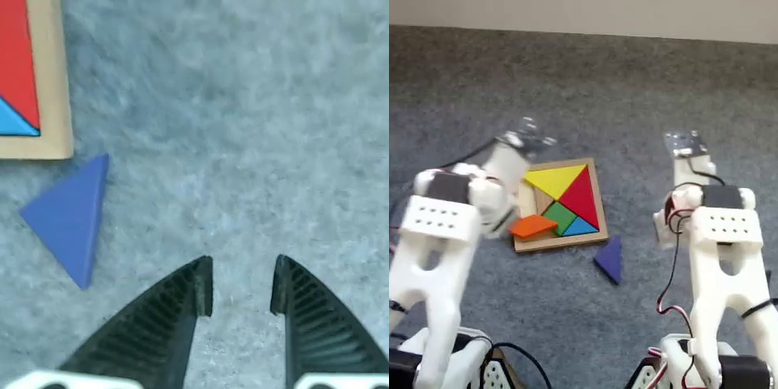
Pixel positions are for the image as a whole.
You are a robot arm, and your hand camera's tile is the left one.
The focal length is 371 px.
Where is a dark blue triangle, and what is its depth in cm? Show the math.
Location: (68, 217)
Endpoints: (21, 209), (99, 222)
Size in pixels = √((99 − 21)² + (222 − 209)²) = 79 px
True size ≈ 3.3 cm
Depth = focal length × true size ÷ size in pixels = 371 × 3.3 ÷ 79 = 15.5 cm
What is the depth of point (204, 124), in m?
0.161
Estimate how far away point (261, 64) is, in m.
0.155
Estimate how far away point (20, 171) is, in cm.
16.7
